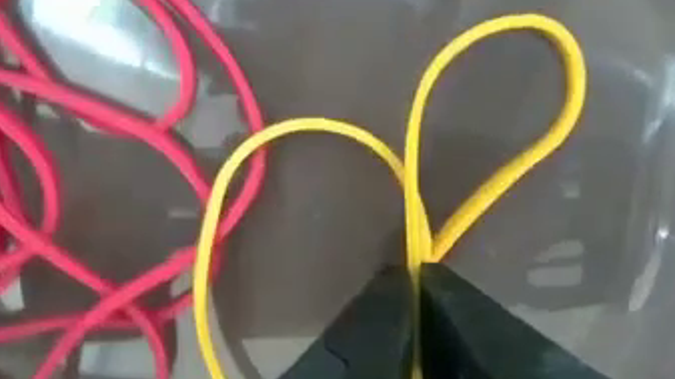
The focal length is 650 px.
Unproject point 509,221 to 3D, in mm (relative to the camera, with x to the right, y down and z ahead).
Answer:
(34, 6, 128)

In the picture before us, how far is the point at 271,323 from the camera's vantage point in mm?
128

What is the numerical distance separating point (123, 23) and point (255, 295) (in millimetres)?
57

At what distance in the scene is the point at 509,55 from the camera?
0.12 m

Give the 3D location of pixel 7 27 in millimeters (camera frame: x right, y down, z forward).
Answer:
(-59, -29, 117)

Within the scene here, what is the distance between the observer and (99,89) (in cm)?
12.2

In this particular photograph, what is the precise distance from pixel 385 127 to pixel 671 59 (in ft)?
0.18

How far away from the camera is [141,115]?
0.403 feet

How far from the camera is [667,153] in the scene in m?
0.12

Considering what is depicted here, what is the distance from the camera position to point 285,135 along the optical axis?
0.406ft

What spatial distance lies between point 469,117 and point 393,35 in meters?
0.02

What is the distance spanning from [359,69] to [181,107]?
0.111 ft

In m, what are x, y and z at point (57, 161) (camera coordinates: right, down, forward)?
(-0.053, -0.005, 0.124)

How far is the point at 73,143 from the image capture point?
124mm

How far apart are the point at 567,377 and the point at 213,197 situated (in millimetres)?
74

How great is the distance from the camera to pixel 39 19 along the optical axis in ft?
0.39

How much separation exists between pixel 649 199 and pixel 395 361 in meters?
0.08

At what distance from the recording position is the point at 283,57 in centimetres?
12.0
